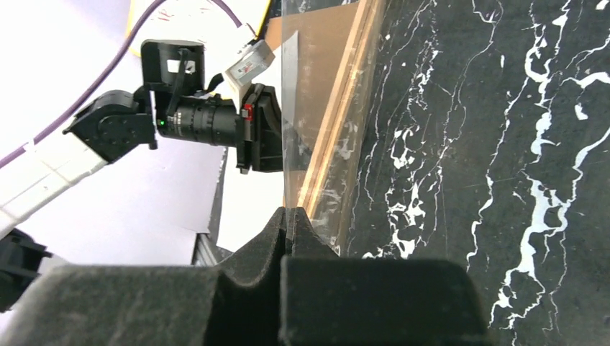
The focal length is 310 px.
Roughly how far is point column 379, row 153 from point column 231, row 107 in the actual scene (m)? Somewhere around 0.183 m.
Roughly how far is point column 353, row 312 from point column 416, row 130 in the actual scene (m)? Somewhere around 0.293 m.
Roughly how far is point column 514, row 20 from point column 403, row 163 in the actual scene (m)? Somewhere around 0.142 m.
